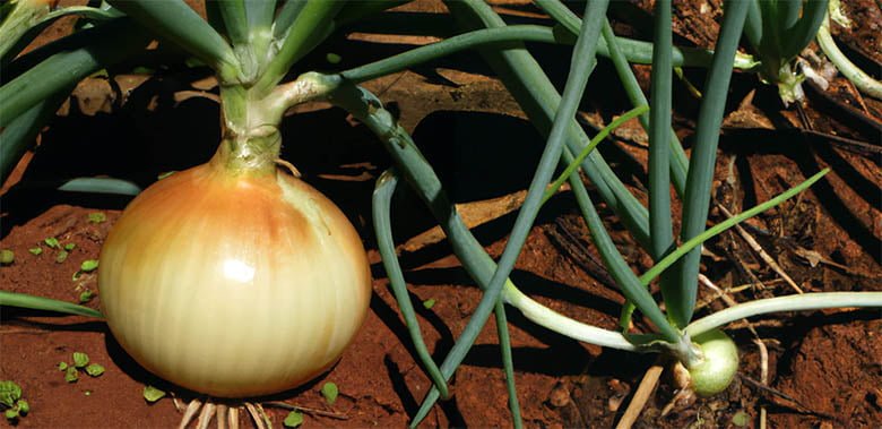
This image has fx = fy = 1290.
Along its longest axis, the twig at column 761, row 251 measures 54 millimetres.
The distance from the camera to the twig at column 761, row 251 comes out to 568 millimetres.
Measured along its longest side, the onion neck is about 33 millimetres.
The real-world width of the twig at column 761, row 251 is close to 3 millimetres.
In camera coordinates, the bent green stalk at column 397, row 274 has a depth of 473 millimetres.
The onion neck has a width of 21 millimetres.
